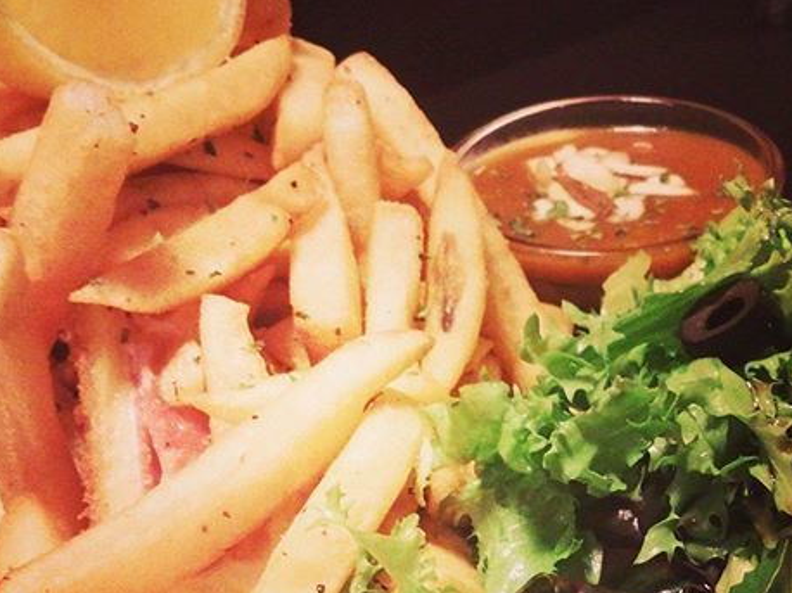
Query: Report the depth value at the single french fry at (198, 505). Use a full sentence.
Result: From where the picture was taken, the single french fry at (198, 505) is about 29.3 cm away.
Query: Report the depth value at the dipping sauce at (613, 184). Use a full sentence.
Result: From where the picture was taken, the dipping sauce at (613, 184) is about 42.4 cm away.
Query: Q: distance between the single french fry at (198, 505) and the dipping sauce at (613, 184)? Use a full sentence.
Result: The distance from the single french fry at (198, 505) to the dipping sauce at (613, 184) is 16.8 cm.
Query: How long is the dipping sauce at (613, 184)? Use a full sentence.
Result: In real life, the dipping sauce at (613, 184) is about 6.8 cm long.
